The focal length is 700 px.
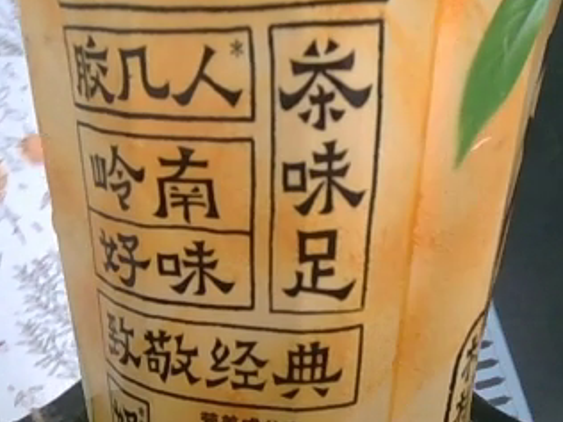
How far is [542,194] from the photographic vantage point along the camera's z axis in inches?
17.37

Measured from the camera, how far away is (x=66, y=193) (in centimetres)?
7.2

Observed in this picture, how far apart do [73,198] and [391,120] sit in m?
0.032

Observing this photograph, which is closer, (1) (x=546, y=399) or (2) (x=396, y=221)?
(2) (x=396, y=221)

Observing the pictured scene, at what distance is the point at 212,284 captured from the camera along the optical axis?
0.066m

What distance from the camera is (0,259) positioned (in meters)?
0.362

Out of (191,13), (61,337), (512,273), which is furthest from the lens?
(512,273)

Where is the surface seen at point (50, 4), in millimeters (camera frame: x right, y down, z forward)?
(-21, -18, 64)

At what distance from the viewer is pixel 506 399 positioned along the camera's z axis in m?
0.385

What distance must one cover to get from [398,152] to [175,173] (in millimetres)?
20

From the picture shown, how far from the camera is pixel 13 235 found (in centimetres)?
36.8

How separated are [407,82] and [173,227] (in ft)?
0.080

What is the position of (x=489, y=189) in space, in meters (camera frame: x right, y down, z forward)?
(0.021, -0.002, 0.071)

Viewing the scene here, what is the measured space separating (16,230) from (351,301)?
1.103ft

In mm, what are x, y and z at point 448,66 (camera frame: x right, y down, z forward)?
(15, -13, 63)

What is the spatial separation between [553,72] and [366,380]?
18.04 inches

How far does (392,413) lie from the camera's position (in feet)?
0.243

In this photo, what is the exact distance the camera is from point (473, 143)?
6.8 cm

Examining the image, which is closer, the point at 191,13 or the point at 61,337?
the point at 191,13

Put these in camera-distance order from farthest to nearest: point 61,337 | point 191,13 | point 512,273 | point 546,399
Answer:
point 512,273, point 546,399, point 61,337, point 191,13

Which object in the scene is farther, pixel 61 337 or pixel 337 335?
pixel 61 337

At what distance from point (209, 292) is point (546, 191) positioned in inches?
16.33

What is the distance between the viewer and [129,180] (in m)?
0.065
